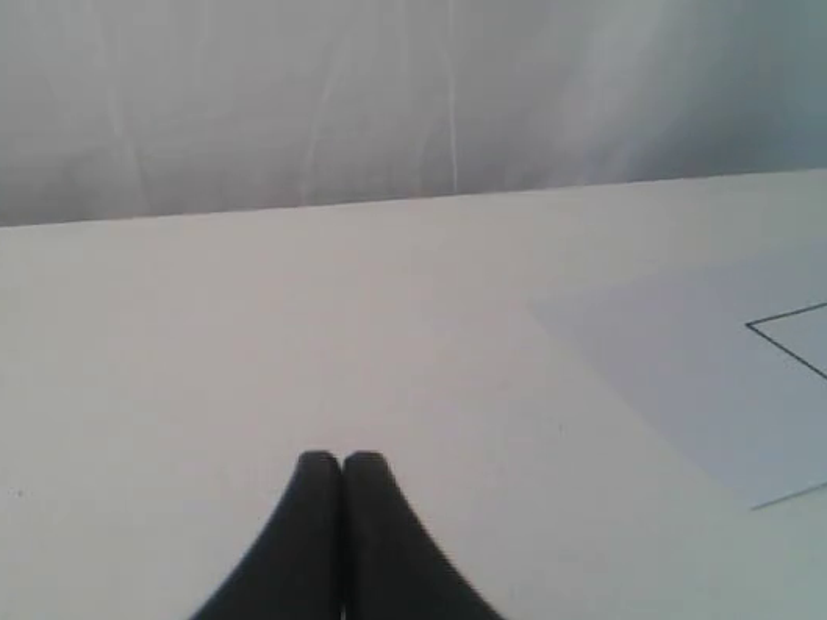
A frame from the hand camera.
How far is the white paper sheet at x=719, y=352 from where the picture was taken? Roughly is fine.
approx. 47 cm
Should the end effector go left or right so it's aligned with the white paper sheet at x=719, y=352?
right
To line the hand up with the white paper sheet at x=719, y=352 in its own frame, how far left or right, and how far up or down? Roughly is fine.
right 23 cm and down 12 cm
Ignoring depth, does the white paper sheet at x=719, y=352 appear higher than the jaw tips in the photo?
yes
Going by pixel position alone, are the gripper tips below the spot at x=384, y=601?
no
